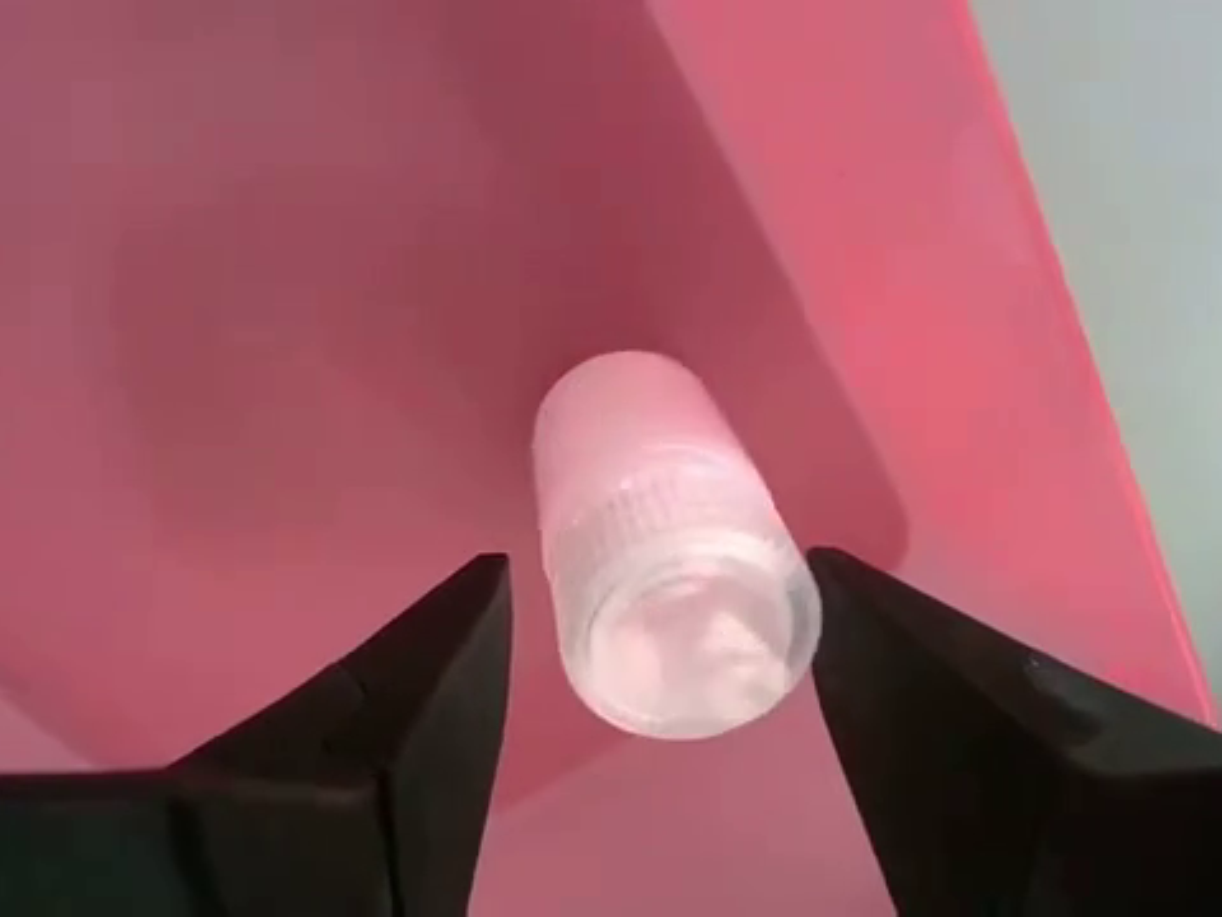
[request] Where along the depth axis is the slim white bottle at (665, 548), counting from the camera?
Options: 55 mm | 94 mm | 19 mm | 32 mm
[reply] 94 mm
[request] What's the minimum gripper opening that fits around the slim white bottle at (665, 548)?
Options: 29 mm | 19 mm
[reply] 29 mm
